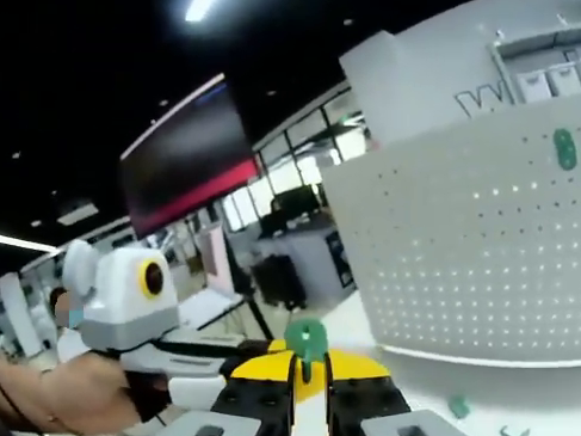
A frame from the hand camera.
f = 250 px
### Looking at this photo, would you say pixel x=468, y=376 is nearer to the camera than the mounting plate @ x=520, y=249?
no

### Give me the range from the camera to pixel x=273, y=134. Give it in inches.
Pixel x=273, y=134 sits about 194.9in away.

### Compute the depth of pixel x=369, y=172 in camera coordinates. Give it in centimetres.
That's 35.2cm.

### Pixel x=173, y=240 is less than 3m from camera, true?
no

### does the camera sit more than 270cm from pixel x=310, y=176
yes

